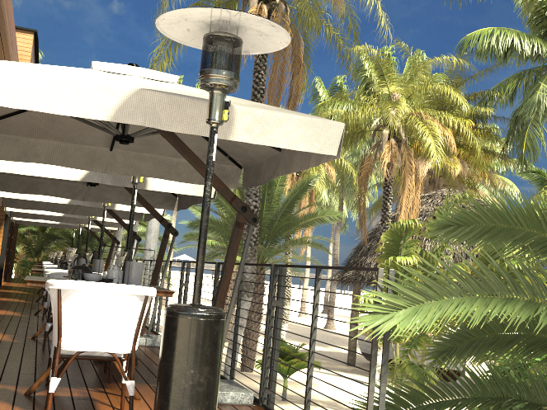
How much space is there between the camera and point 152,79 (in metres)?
5.09

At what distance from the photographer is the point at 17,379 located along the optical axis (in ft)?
17.7

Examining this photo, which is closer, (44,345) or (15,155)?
(15,155)

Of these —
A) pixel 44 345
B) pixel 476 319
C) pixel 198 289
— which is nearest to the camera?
pixel 476 319

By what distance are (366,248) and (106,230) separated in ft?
34.2

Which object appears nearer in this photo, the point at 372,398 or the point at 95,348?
the point at 372,398

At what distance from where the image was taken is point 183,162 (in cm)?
657

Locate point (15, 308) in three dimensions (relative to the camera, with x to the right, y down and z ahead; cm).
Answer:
(-424, 171, 1212)

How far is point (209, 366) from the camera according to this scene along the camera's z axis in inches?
139

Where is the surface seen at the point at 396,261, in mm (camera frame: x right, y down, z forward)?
(2094, 955, 12405)

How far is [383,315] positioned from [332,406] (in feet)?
43.6

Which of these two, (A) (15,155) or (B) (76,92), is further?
(A) (15,155)

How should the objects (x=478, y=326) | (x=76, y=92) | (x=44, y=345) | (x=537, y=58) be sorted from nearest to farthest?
(x=76, y=92) < (x=478, y=326) < (x=44, y=345) < (x=537, y=58)

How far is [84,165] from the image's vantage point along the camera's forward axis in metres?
6.31

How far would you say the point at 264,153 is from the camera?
5.93 m

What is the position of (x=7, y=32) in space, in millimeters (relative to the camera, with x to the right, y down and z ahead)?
(-2546, -1649, 7064)

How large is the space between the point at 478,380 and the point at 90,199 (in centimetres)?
663

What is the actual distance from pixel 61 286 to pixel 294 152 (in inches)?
81.6

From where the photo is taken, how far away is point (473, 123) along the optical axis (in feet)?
92.8

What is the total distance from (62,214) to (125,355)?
9652 millimetres

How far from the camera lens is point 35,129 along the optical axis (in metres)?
6.03

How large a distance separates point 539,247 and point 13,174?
6884 millimetres

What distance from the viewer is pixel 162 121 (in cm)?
414
